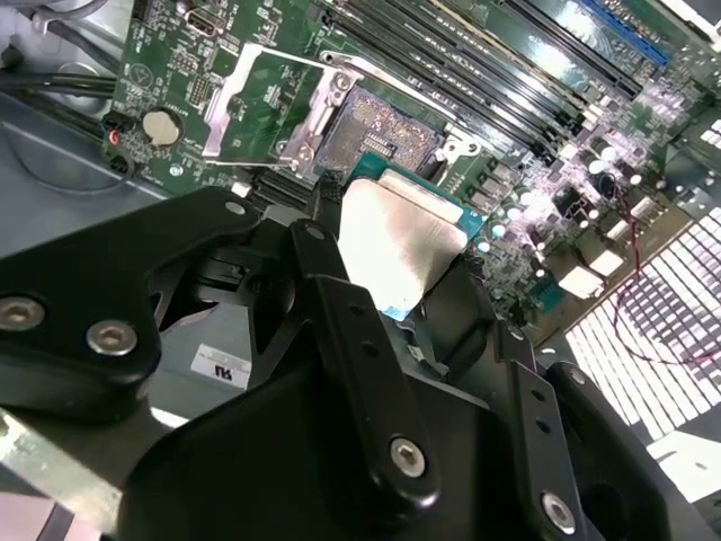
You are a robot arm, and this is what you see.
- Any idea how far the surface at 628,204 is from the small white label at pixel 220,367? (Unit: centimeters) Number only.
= 24.8
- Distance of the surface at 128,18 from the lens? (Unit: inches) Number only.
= 9.3
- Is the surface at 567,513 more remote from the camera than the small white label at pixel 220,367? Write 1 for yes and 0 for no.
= 0
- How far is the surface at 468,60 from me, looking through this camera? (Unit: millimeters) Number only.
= 228
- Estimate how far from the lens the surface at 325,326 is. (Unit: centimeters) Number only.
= 8.0
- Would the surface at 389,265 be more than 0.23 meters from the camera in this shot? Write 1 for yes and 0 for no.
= 0
